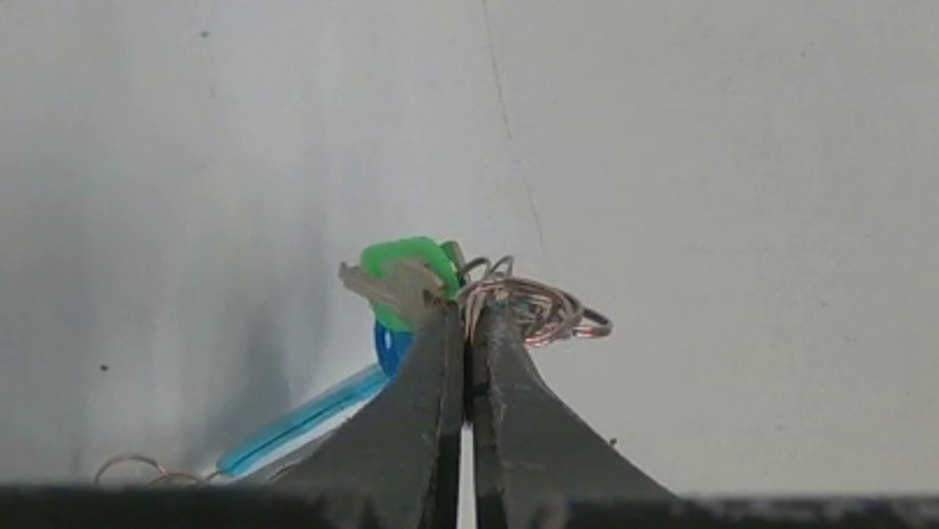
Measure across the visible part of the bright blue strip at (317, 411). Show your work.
Real span: about 5.7 cm
Opposite edges: (219, 470), (383, 373)
Span in pixels = sqrt((383 - 219)^2 + (470 - 373)^2) = 191 px
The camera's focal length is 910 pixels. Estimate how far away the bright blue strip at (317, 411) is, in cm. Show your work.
Distance = focal length * real span / span in pixels = 910 * 5.7 / 191 = 27.2 cm
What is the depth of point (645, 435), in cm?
32.3
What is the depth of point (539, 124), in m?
0.34
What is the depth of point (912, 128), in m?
0.42
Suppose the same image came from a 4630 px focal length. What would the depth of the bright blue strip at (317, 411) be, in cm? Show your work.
Distance = focal length * real span / span in pixels = 4630 * 5.7 / 191 = 138.2 cm
